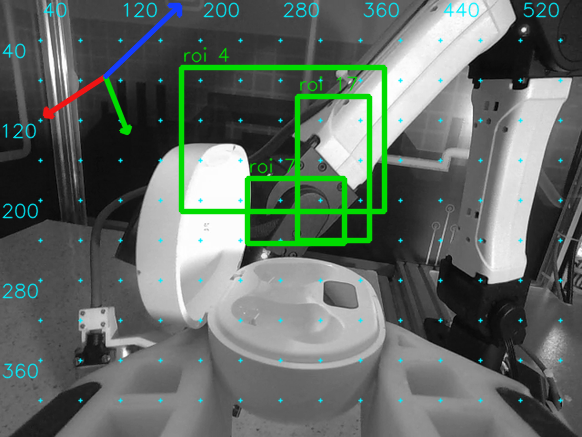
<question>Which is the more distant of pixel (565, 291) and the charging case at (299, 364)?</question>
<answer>pixel (565, 291)</answer>
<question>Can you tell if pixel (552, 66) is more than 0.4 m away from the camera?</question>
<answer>nope</answer>
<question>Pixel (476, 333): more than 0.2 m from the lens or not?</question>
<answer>yep</answer>
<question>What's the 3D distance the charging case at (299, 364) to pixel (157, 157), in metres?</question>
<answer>0.755 m</answer>
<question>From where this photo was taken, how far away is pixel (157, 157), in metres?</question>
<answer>0.751 m</answer>
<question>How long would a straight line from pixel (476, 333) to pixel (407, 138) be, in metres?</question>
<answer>0.389 m</answer>
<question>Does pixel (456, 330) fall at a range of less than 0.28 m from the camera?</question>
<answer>nope</answer>
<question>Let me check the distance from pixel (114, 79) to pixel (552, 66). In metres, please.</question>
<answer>0.733 m</answer>
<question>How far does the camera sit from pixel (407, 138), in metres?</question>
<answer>0.659 m</answer>
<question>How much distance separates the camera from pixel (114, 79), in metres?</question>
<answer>0.713 m</answer>
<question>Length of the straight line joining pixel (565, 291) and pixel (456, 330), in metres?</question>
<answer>0.387 m</answer>
